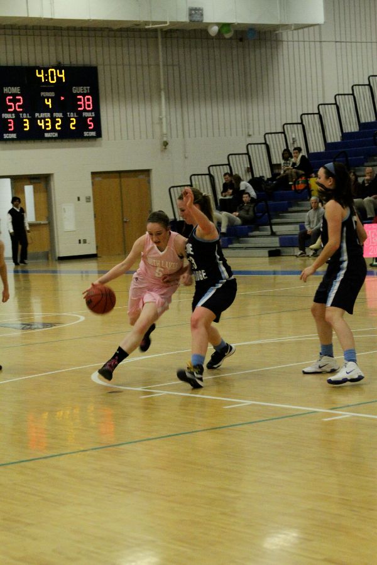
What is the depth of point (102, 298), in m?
7.359
